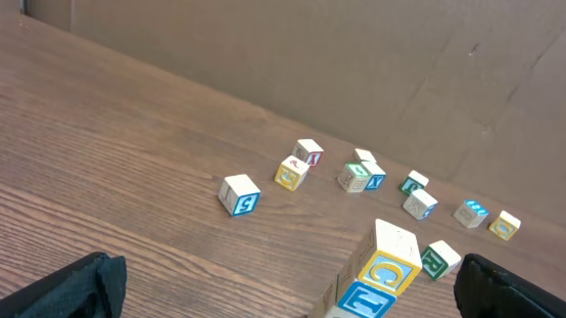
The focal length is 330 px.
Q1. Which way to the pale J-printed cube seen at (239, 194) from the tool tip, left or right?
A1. Left

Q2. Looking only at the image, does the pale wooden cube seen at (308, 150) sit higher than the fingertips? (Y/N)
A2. Y

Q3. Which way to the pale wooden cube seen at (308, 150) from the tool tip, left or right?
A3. Right

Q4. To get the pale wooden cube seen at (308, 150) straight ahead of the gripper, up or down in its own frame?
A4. Down

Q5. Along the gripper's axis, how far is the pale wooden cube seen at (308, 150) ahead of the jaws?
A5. About 0.360 m

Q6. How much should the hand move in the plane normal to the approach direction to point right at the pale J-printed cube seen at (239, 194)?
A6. 0.039 m to the left; 0.113 m down

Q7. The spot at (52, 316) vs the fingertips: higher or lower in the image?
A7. Lower

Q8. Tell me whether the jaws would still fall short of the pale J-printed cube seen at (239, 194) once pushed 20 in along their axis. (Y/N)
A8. N

